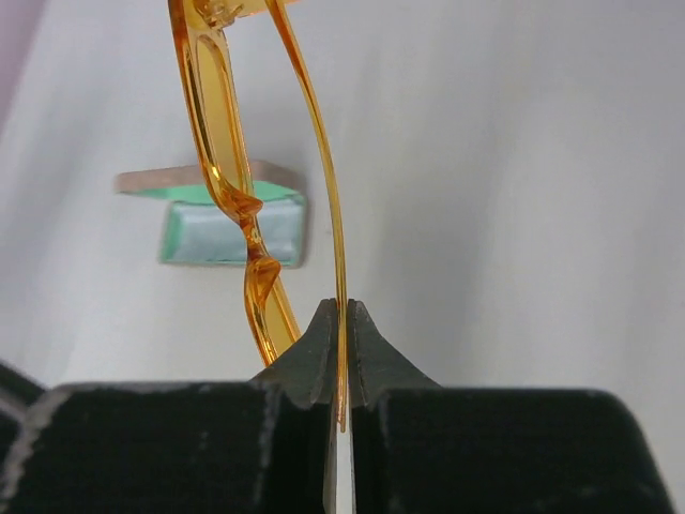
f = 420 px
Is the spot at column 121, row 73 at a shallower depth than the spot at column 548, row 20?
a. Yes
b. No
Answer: b.
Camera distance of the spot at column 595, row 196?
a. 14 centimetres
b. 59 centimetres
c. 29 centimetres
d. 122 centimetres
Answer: c.
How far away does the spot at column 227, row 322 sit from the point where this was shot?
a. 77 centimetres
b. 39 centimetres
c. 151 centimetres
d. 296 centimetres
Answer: b.
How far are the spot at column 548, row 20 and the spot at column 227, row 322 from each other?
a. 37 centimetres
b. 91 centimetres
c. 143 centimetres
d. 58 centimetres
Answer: a.
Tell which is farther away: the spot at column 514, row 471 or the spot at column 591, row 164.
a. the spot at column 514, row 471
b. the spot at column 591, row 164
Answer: b.
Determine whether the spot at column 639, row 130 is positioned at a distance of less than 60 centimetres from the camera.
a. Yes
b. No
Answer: a.
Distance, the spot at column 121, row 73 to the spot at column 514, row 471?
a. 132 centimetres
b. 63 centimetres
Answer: b.
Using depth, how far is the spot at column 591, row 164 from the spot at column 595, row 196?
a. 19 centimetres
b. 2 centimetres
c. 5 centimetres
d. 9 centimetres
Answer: b.
